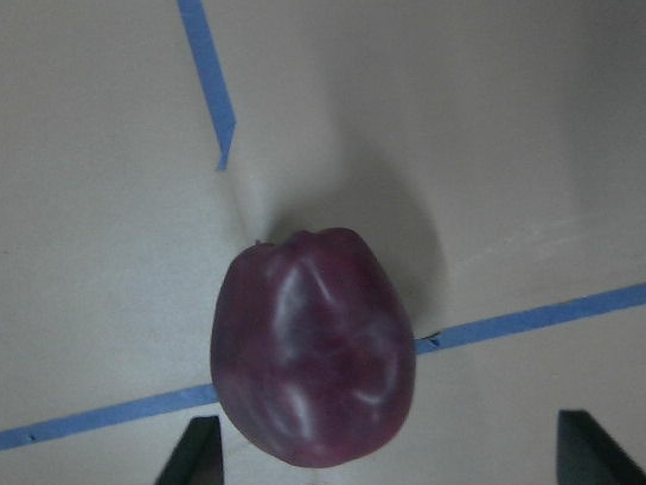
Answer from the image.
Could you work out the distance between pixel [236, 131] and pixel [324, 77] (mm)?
44
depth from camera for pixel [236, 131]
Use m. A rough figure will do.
0.24
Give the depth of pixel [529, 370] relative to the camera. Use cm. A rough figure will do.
25
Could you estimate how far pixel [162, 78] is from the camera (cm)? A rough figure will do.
24
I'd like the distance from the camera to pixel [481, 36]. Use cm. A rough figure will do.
22
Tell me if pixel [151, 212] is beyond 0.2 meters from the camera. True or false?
true
